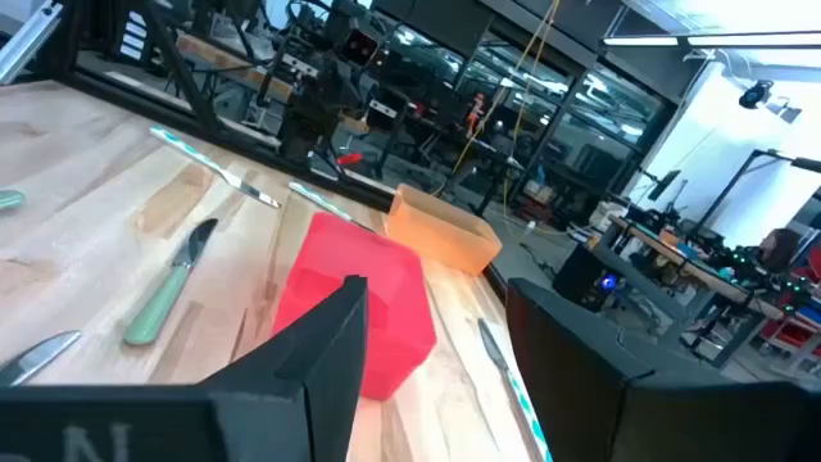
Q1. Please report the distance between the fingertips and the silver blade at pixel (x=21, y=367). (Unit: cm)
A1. roughly 26.2 cm

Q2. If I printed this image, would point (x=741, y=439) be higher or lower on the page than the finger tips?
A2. lower

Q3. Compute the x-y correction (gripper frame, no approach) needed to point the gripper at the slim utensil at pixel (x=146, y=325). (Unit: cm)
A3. 19.4 cm to the left, 11.1 cm down

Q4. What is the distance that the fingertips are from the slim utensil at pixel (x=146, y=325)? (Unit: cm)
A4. roughly 27.0 cm

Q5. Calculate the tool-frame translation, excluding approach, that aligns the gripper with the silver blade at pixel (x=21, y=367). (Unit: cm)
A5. 22.5 cm to the left, 9.8 cm down

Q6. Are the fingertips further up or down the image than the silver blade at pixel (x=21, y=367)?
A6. up

